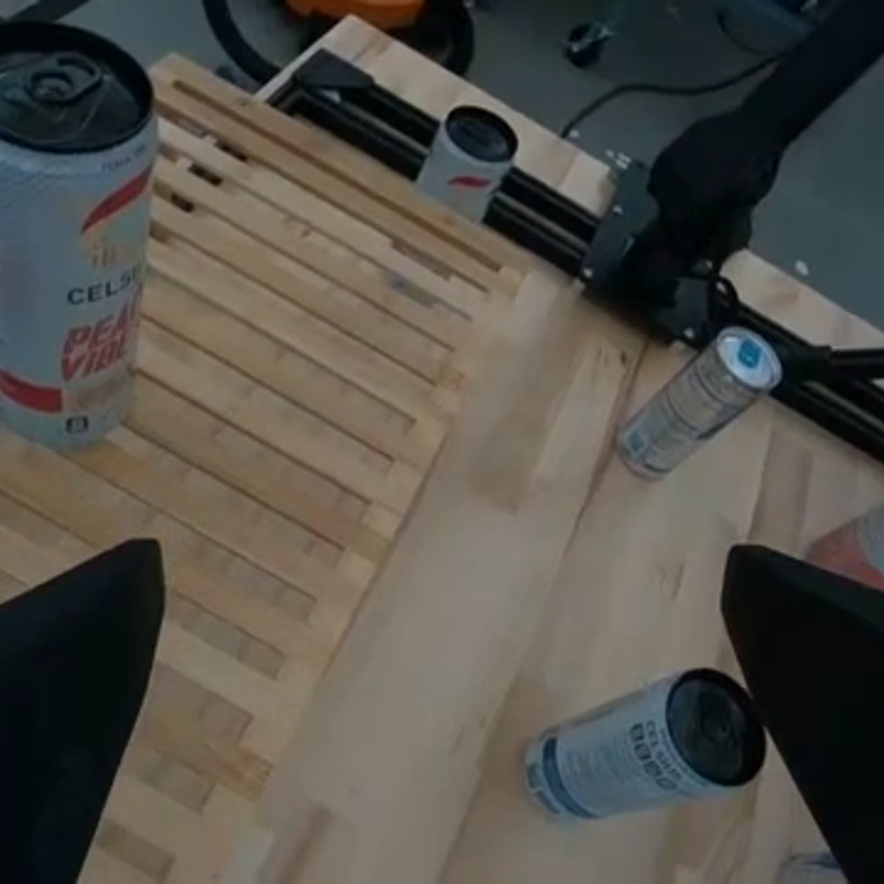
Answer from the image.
Teleop here, how wide is the silver can at (723, 381) so I can set the jaws? I need it in cm.
Answer: around 5.0 centimeters
how long the silver can at (723, 381) in real life
I need it in cm.
Answer: around 14.4 centimeters
Depth estimate for the silver can at (723, 381), please. I need it in cm.
Answer: around 55.5 centimeters
